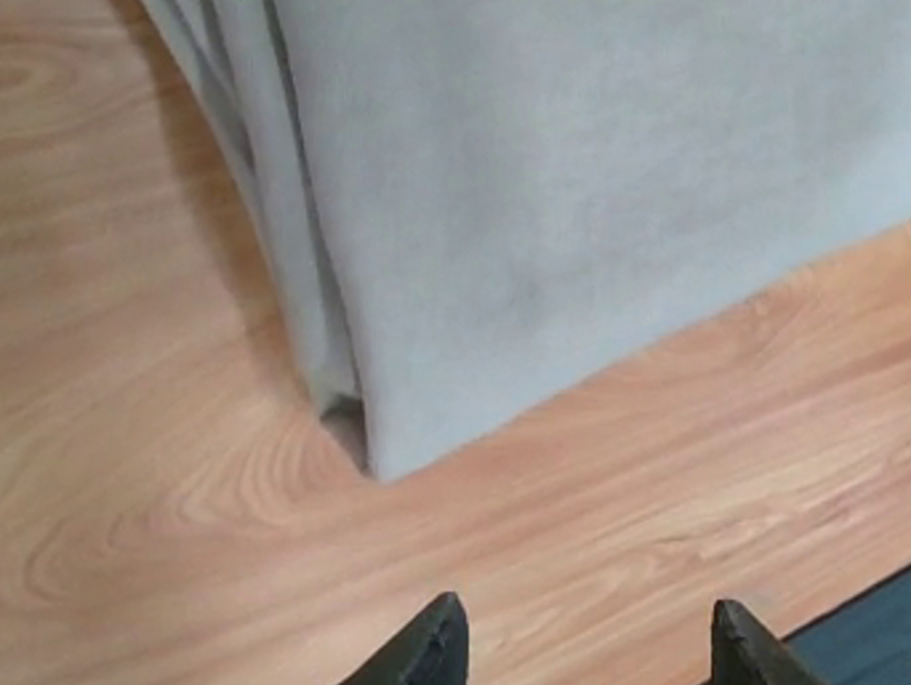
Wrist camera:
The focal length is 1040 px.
Query: In this image, is the cloth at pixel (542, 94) less than 1.5 inches from the tips of the fingers? True or false?
Result: False
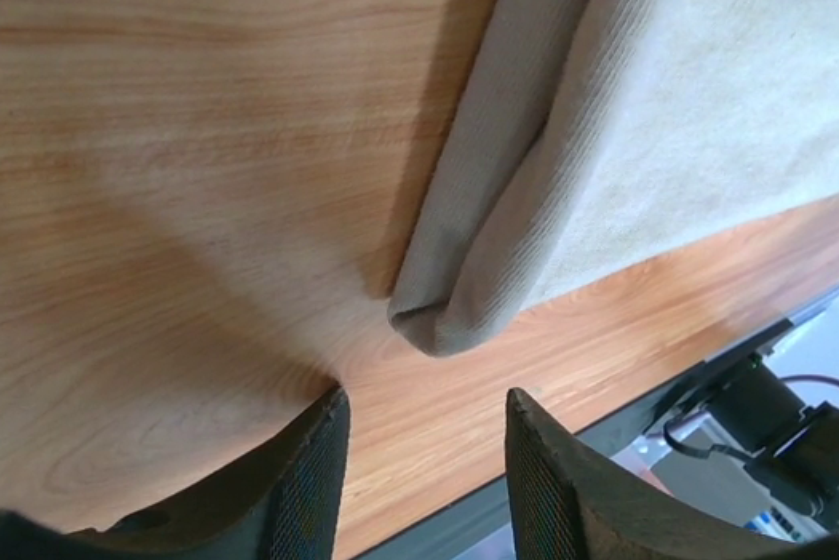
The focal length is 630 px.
Query: In this image, is the tan cloth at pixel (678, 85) less than 7.8 inches from the tips of the fingers? True or false?
Result: True
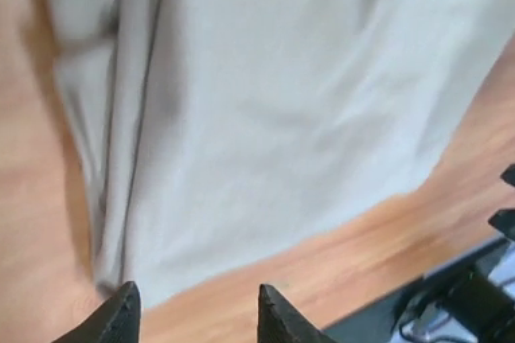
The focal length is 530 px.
Query: In this image, is the tan cloth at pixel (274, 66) less than 9.9 inches from the tips of the fingers? True or false?
Result: True
